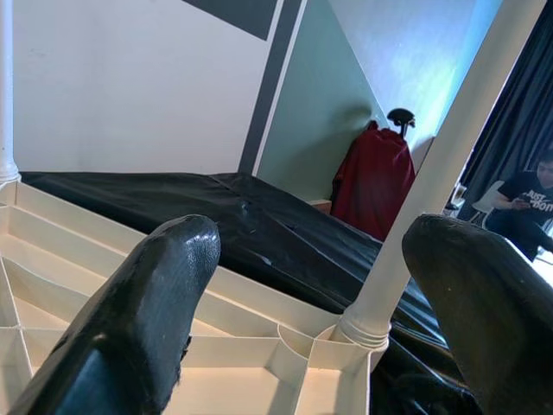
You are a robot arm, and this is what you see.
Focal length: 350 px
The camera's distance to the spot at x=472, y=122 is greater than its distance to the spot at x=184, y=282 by 21.3 cm.
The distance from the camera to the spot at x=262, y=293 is 37.5 cm.
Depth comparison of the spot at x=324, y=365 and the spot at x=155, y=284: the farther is the spot at x=324, y=365.
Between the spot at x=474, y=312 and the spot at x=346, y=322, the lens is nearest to the spot at x=474, y=312.
